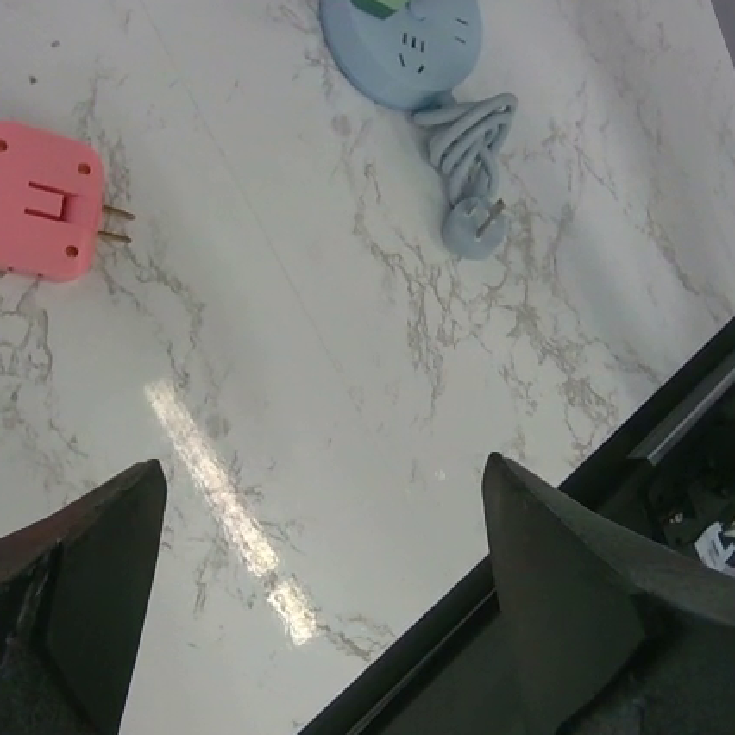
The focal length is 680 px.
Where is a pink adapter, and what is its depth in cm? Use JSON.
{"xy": [33, 204], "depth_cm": 30.1}
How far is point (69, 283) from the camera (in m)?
0.322
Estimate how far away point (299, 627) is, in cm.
37.2
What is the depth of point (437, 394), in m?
0.427
